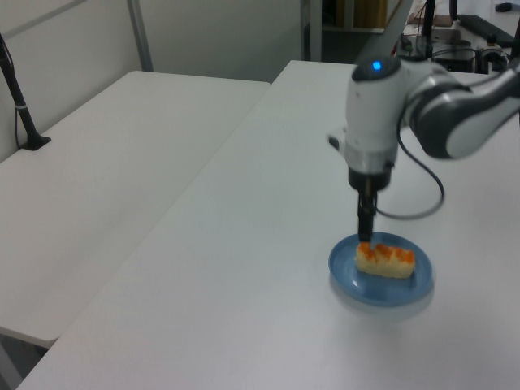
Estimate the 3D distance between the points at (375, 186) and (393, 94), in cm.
18.1
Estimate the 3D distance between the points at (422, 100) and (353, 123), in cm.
10.7
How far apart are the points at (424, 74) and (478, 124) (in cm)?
11.6
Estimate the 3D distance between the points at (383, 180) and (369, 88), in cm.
19.1
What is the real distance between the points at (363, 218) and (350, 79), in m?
0.25
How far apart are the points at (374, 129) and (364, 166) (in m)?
0.08
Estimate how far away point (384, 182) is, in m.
0.84
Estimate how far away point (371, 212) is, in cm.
84.5
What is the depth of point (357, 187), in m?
0.85
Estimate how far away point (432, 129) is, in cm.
69.0
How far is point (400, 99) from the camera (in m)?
0.73
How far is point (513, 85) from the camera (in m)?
0.67
